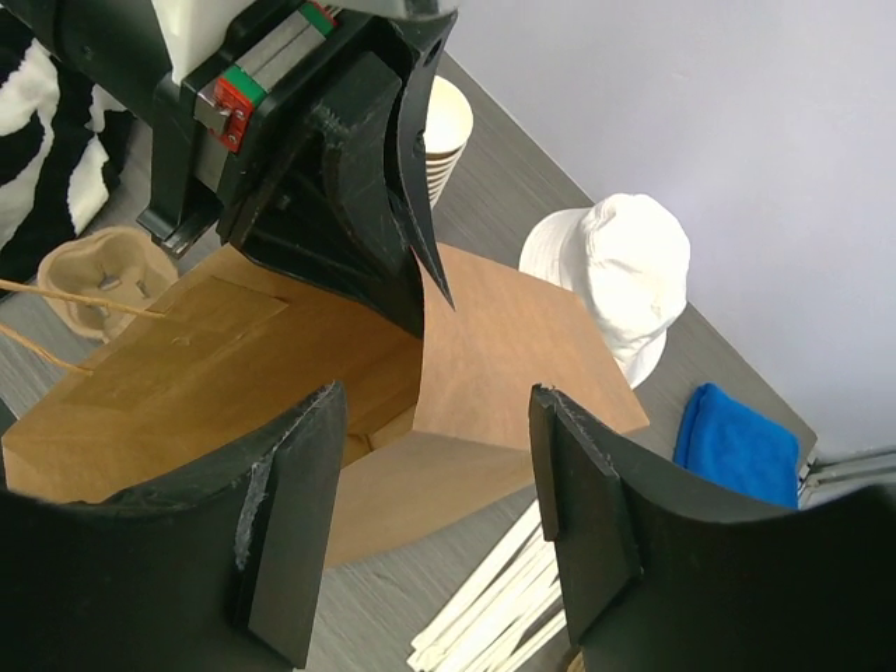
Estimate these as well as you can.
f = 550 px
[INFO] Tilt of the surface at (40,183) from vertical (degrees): 7°
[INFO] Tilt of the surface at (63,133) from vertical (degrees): 21°
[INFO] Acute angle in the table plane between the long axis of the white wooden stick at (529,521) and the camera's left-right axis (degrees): 45°
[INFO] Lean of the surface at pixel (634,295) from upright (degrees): 58°
